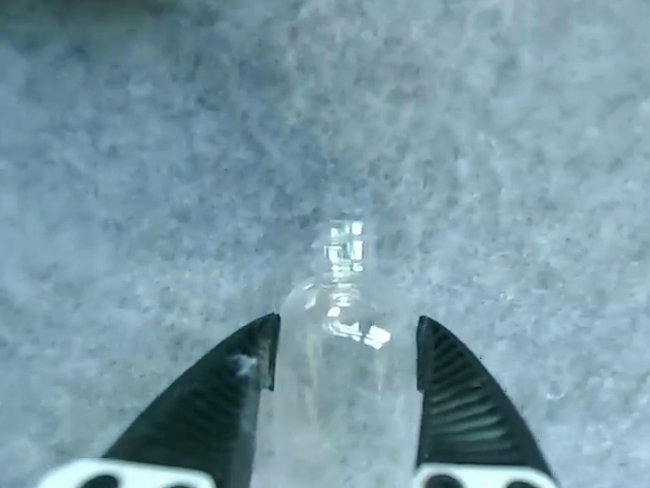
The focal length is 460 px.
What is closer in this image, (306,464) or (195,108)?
(195,108)

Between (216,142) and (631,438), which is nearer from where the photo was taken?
(216,142)

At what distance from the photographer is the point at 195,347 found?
148mm

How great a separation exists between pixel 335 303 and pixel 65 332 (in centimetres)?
8.3

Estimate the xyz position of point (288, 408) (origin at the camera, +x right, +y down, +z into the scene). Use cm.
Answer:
(-1.1, 5.2, 14.9)

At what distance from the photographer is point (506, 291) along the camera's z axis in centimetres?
14.7

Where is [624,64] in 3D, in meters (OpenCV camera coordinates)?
(0.083, -0.050, 0.127)

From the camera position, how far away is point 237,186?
0.133 metres

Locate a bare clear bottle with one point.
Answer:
[343, 295]

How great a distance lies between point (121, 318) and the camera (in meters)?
0.144

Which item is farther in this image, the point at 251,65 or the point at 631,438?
the point at 631,438

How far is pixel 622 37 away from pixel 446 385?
10.6 cm

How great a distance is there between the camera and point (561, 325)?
0.497 feet

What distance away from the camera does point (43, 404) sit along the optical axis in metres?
0.152

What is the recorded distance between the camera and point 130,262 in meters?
0.138

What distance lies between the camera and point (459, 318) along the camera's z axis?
0.149 metres

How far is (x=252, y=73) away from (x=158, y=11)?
27 millimetres
